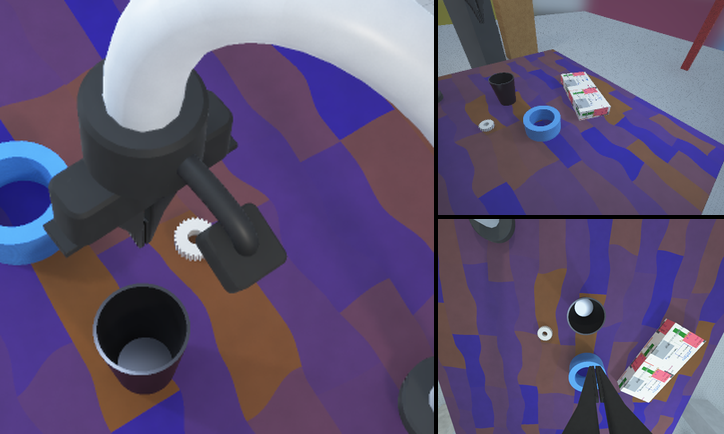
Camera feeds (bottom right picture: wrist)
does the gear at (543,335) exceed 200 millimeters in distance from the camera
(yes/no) yes
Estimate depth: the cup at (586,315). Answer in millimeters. Its depth is about 372 millimeters.
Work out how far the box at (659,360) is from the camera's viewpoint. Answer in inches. About 15.2 inches.
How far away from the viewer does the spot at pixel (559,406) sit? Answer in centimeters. The spot at pixel (559,406) sits about 49.4 centimeters away.
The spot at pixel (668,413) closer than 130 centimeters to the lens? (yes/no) yes
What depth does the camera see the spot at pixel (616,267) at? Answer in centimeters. Looks like 33.5 centimeters.
